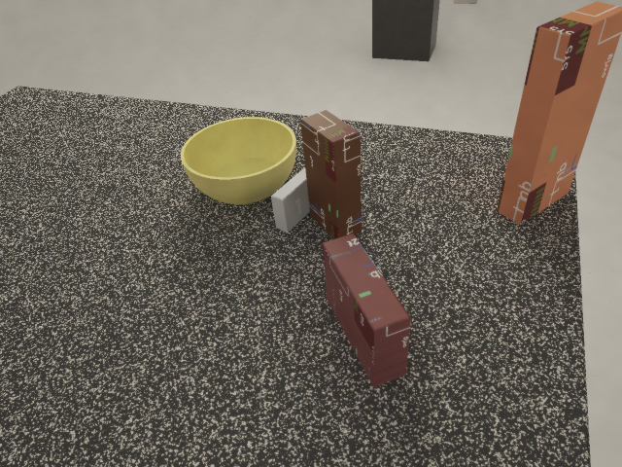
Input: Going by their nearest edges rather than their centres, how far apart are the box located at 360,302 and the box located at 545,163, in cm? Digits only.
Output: 15.5
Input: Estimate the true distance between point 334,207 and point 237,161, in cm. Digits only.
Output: 16.9
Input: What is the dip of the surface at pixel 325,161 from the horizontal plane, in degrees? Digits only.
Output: 90
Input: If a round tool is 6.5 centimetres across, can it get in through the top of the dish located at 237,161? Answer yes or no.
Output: yes
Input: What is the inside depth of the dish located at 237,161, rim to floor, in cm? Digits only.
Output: 3.9
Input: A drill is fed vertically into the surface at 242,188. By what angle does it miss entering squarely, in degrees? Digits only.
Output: 81
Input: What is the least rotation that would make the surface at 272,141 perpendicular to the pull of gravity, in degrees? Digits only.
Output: 69
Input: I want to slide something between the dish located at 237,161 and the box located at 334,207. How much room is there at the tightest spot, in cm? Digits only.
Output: 3.5
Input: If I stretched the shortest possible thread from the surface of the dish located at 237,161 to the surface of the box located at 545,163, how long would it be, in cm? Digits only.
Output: 18.6
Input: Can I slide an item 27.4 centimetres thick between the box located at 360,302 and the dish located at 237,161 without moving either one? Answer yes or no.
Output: no
